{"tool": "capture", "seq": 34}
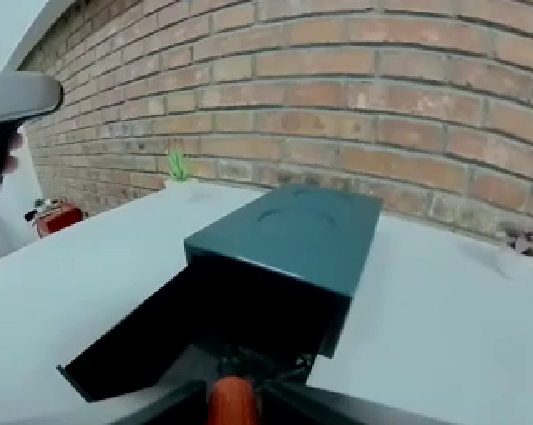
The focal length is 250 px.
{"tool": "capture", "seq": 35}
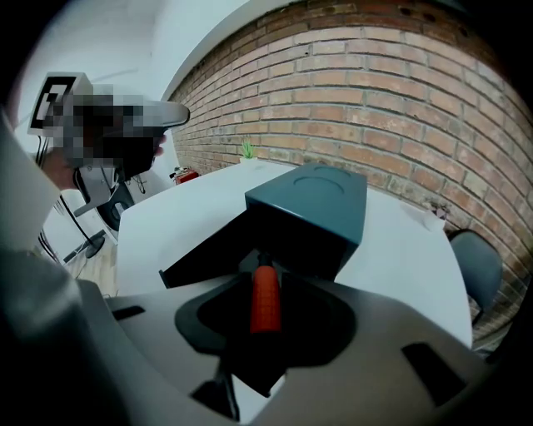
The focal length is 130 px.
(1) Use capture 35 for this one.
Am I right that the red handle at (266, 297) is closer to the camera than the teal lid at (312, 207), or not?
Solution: yes
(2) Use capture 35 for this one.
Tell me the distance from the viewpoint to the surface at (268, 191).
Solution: Roughly 0.173 m.
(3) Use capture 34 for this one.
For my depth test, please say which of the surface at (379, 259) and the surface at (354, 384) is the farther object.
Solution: The farther one is the surface at (379, 259).
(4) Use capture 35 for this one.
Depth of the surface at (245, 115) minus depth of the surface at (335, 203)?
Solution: It's 0.377 m deeper.
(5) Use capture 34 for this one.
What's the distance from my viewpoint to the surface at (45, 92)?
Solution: 0.120 m, roughly.
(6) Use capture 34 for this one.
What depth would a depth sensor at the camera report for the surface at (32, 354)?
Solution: About 0.147 m from the camera.
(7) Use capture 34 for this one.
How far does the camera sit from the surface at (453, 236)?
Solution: Approximately 0.406 m.
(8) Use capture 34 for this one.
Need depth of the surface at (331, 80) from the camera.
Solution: Looks like 0.450 m.
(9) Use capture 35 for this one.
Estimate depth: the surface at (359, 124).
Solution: 0.277 m from the camera.
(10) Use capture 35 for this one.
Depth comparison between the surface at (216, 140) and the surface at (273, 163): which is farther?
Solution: The surface at (216, 140), I'd say.
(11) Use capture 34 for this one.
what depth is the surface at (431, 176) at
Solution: Roughly 0.417 m from the viewpoint.
